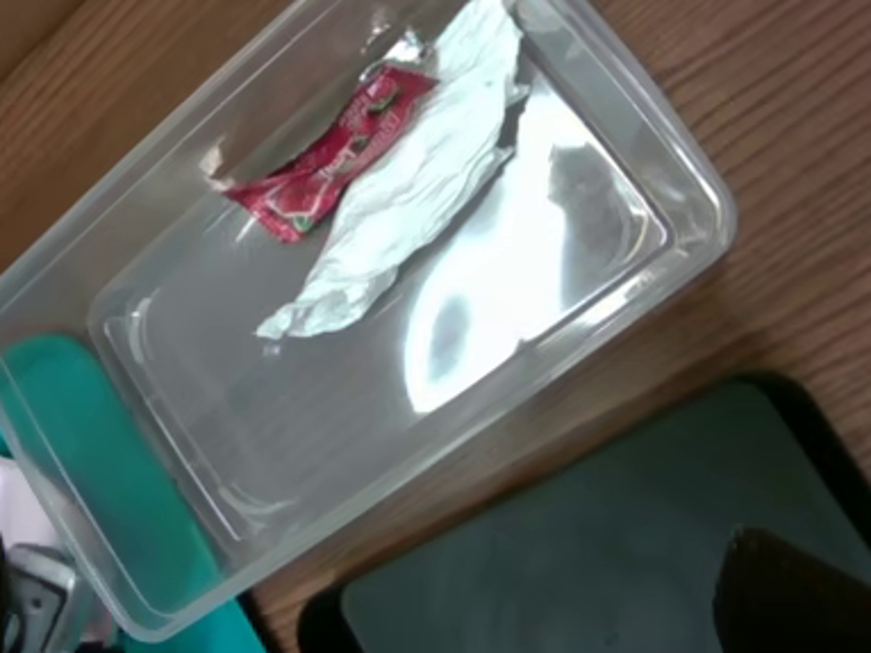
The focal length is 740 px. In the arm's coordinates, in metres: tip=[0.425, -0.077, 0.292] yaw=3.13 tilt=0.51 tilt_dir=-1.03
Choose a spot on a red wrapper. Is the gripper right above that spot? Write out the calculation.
Red wrapper: pixel (292, 196)
Spot straight below the gripper: (523, 360)
Gap right in the image ≈ -0.117 m
Gap up in the image ≈ 0.085 m
Image right, in the arm's axes = (cos(yaw), sin(yaw)) = (cos(3.13), sin(3.13)) = (-1.000, 0.012)
Image up, in the arm's axes = (-sin(yaw), cos(yaw)) = (-0.012, -1.000)
Move = gap right × image right + gap up × image up = -0.117 × (-1.000, 0.012) + 0.085 × (-0.012, -1.000) = (0.116, -0.086) m
Target = tip + move = (0.425, -0.077) + (0.116, -0.086) = (0.541, -0.163) m
Length of the move = √(0.116² + (-0.086)²) = 0.144 m
Lined up (within 0.02 m)? 0.144 ≥ 0.02, so no
